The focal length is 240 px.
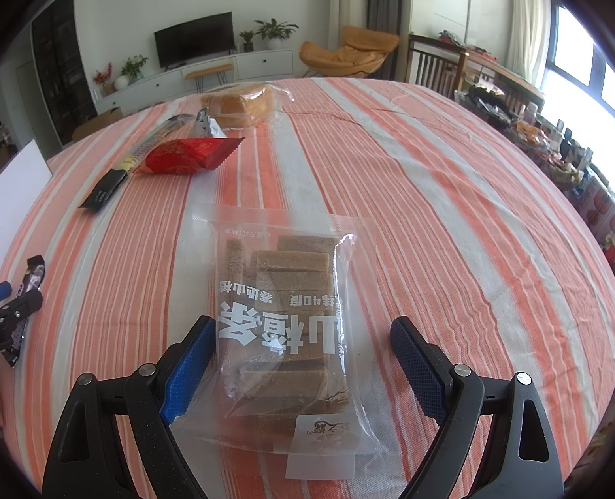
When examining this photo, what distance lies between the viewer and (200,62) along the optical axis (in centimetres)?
178.4

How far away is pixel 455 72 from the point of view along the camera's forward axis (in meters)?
1.159

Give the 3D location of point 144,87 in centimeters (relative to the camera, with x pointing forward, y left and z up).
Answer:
(176.2, 176.4, 179.3)

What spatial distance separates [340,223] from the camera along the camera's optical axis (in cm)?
16.2

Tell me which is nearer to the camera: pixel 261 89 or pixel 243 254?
pixel 243 254

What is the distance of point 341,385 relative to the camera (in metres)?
0.083

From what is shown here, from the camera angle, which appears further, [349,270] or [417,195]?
[417,195]

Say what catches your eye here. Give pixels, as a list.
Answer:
- clear bag (283, 308)

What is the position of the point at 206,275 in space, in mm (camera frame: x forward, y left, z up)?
(136, 60, -15)

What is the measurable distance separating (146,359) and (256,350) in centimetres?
7.2

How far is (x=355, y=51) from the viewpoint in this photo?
5.176 ft

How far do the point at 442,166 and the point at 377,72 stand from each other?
2375 mm

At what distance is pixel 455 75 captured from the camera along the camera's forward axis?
3.858 ft

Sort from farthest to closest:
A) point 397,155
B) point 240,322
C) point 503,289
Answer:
point 397,155 → point 503,289 → point 240,322

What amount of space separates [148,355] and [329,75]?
6.503ft

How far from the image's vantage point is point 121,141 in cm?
28.8

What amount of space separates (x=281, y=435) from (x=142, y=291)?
11.7 centimetres

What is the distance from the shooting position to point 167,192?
188 mm
